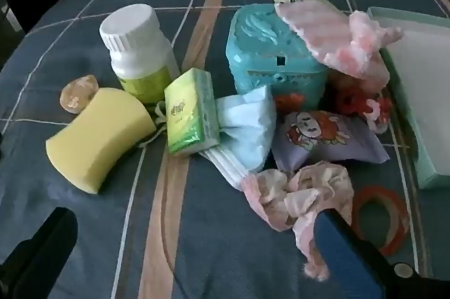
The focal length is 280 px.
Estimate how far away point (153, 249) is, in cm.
20.5
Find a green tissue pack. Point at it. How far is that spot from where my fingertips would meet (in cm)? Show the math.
Where the fingertips would meet: pixel (192, 203), depth ≈ 13.1 cm
Green tissue pack: pixel (193, 130), depth ≈ 21.7 cm
Forward = object depth - fingertip depth = 21.7 - 13.1 = 8.6 cm
Right of the fingertips ≈ 0.1 cm
Down from the fingertips ≈ -3.4 cm
Total distance = √(forward² + right² + down²) = √(8.6² + 0.1² + (-3.4)²) = 9.2 cm
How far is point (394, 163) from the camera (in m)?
0.200
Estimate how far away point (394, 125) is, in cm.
22.0
